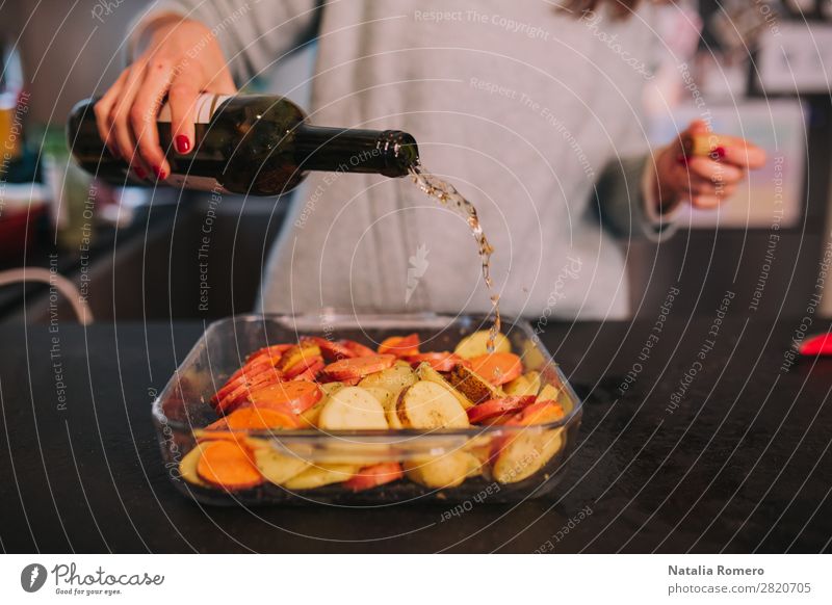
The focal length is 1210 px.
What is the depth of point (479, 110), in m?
1.560
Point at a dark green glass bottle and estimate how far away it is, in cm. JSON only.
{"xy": [248, 148], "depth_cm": 109.3}
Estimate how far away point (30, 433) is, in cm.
101.6
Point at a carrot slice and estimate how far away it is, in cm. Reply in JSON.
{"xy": [256, 420], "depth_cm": 86.5}
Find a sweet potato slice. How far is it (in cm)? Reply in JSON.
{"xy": [286, 396], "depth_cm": 89.9}
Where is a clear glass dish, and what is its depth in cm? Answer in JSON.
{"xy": [368, 445], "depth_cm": 82.0}
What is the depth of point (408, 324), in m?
1.168
